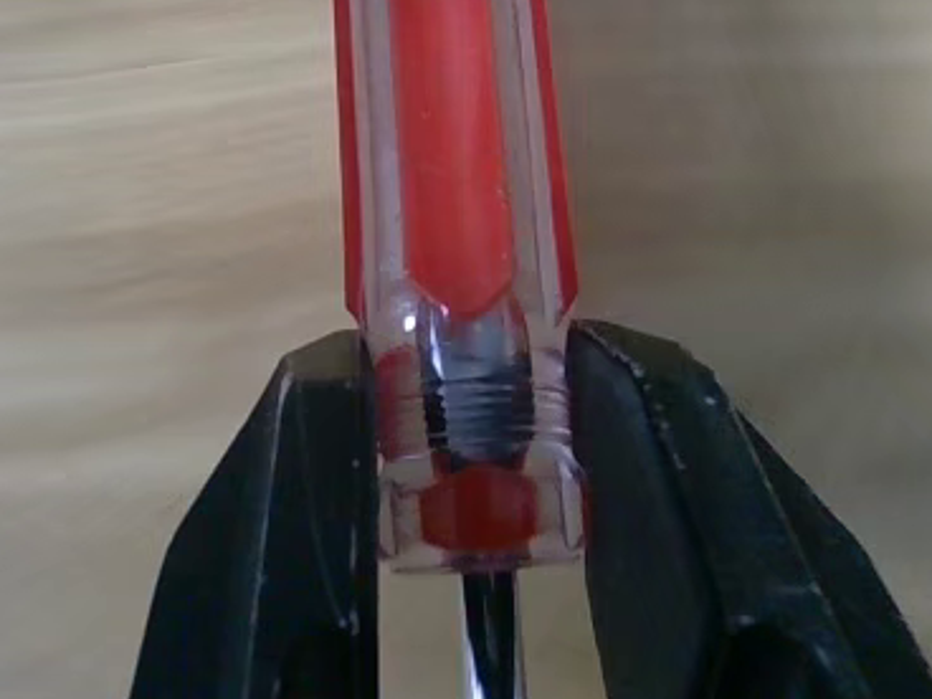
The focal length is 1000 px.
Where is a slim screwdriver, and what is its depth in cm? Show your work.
Pixel: (447, 120)
Edges: (348, 302), (576, 291)
Size in the image = √((576 - 348)² + (302 - 291)²) = 228 px
Real size ≈ 2.3 cm
Depth = focal length × real size / size in the image = 1000 × 2.3 / 228 = 10.1 cm
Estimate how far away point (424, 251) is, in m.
0.095
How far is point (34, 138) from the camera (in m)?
0.151
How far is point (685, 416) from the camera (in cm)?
8.0
